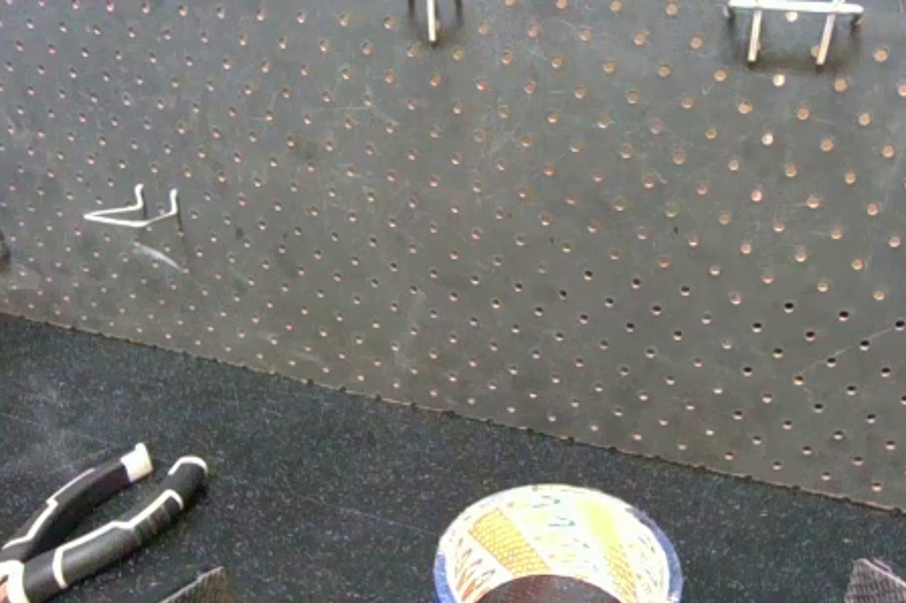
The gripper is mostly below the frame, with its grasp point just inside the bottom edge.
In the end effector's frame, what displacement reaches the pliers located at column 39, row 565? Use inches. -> left by 9 inches, then down by 5 inches, then forward by 5 inches
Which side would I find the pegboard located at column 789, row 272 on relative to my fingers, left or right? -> right
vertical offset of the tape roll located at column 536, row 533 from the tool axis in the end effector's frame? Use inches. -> down by 5 inches
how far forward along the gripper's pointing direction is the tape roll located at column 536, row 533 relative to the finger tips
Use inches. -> about 6 inches
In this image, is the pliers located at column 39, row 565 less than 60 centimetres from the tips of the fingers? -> yep
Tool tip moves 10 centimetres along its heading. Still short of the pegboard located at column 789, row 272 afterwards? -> yep
